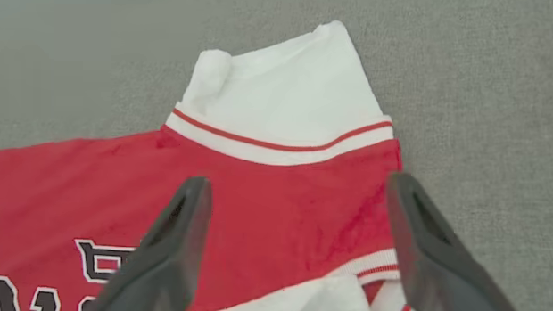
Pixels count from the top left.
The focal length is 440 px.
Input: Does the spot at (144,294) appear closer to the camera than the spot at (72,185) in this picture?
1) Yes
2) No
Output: 1
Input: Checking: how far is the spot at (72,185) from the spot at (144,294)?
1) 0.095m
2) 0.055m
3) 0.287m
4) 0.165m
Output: 3
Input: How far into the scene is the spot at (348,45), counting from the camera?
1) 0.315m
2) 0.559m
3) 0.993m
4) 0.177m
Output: 1
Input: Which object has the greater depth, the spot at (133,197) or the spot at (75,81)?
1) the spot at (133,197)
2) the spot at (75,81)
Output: 2
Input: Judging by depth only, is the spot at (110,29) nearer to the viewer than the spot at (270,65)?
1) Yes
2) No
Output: 2
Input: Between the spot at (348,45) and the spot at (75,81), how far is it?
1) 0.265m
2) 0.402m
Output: 1
